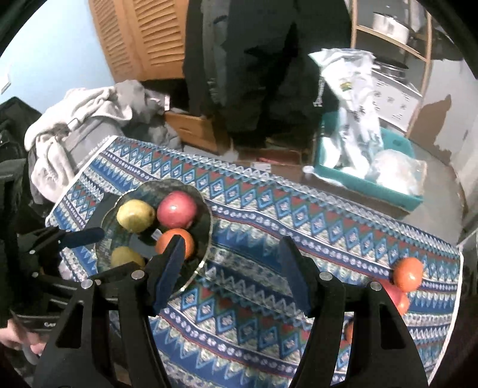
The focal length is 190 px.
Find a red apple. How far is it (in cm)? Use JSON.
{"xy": [176, 210], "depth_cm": 28.4}
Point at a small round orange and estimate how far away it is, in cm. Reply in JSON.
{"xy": [161, 243], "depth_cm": 26.0}
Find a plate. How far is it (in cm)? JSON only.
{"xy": [151, 192], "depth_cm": 35.0}
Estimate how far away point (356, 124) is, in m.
0.357
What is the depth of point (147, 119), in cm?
76.7
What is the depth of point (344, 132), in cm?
40.5
